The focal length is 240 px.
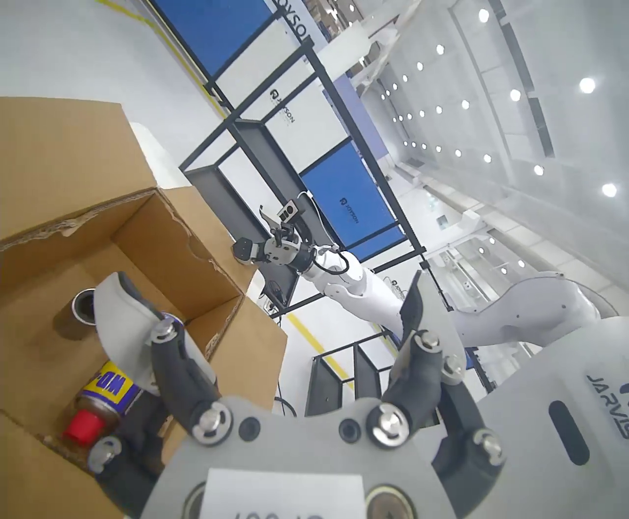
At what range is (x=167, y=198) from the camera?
1.235 ft

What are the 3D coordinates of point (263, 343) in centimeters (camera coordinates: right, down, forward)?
(-6.3, 13.6, 40.2)

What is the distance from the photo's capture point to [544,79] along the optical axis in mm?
2948

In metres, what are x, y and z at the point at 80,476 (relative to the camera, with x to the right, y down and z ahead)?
(-0.174, 0.168, 0.162)

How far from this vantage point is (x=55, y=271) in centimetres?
32.6

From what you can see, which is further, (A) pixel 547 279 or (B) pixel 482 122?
(B) pixel 482 122

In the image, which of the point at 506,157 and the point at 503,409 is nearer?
the point at 503,409

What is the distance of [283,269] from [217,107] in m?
2.394

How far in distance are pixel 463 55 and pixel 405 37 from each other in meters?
1.243

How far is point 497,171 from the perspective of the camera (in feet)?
14.758

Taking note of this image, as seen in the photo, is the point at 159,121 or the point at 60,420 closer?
the point at 60,420

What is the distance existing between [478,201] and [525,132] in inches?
59.82

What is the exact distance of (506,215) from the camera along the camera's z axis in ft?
14.709

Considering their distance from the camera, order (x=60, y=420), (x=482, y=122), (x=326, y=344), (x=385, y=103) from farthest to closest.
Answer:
(x=385, y=103) > (x=482, y=122) > (x=326, y=344) > (x=60, y=420)

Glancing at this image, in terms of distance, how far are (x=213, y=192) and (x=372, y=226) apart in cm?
245.7

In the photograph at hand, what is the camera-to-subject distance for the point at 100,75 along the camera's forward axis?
1411 millimetres

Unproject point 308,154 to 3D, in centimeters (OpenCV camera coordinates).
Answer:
(10.1, -133.6, 286.0)

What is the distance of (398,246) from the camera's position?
3336 millimetres

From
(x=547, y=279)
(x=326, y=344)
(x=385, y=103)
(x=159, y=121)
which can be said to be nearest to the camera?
(x=547, y=279)

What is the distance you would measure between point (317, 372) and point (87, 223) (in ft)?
5.910

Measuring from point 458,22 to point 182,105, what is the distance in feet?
15.022

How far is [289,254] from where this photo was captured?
46.9 cm

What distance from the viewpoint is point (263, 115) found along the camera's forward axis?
8.926 ft
